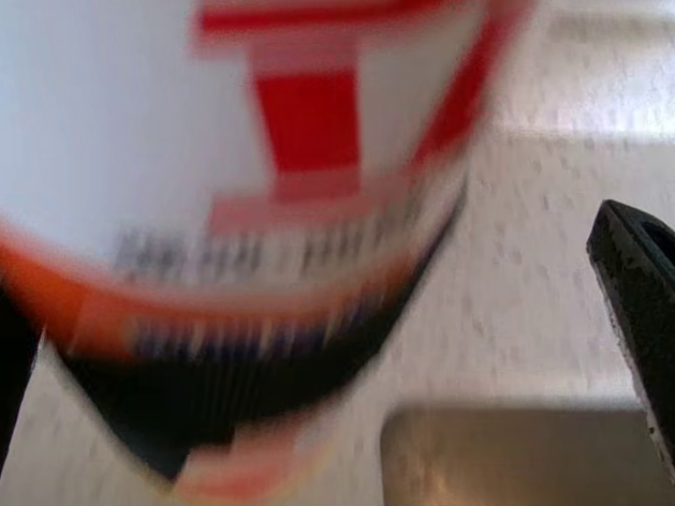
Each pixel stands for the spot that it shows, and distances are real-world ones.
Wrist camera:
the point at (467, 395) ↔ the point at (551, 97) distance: 0.11 m
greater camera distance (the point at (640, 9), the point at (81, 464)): the point at (640, 9)
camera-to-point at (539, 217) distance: 0.23 m
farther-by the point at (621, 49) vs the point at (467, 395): 0.04 m
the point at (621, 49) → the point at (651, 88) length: 0.02 m
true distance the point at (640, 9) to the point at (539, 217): 0.07 m
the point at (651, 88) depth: 0.25 m
